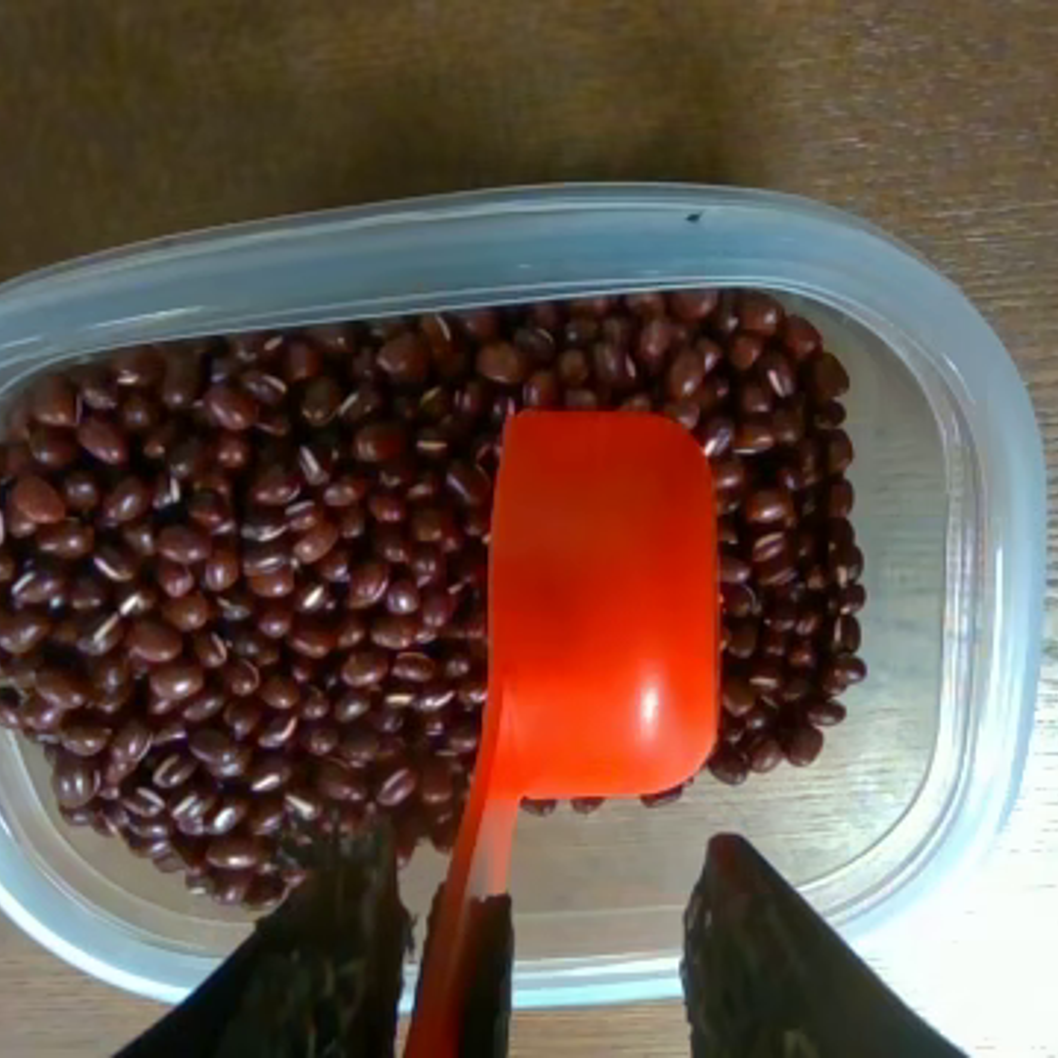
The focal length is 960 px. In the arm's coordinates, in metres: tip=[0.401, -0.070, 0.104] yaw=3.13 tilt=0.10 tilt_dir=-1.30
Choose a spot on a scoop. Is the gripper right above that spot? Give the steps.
Scoop: pixel (601, 574)
Going straight down, the gripper lands at: (562, 714)
Error right in the image ≈ 0.005 m
Error up in the image ≈ 0.017 m
Image right, in the arm's axes = (cos(yaw), sin(yaw)) = (cos(3.13), sin(3.13)) = (-1.000, 0.012)
Image up, in the arm's axes = (-sin(yaw), cos(yaw)) = (-0.012, -1.000)
Move = error right × image right + error up × image up = 0.005 × (-1.000, 0.012) + 0.017 × (-0.012, -1.000) = (-0.005, -0.017) m
Target = tip + move = (0.401, -0.070) + (-0.005, -0.017) = (0.396, -0.087) m
Length of the move = √((-0.005)² + (-0.017)²) = 0.018 m
Lined up (within 0.02 m)? 0.018 < 0.02, so yes
